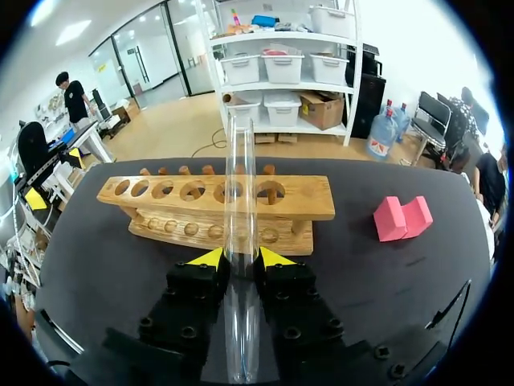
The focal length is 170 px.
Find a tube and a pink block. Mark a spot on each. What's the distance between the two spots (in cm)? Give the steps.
Tube: pixel (242, 305), depth ~ 8.5 cm
Pink block: pixel (389, 220), depth ~ 13.7 cm
Gap in the image plane ~ 16.7 cm
Depth gap = 13.7 - 8.5 = 5.2 cm
Distance = sqrt(gap in the image plane**2 + depth gap**2) = sqrt(16.7**2 + 5.2**2) = 17.5 cm
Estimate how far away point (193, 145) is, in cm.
175.8
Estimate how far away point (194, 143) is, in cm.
177.9
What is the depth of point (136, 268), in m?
0.169
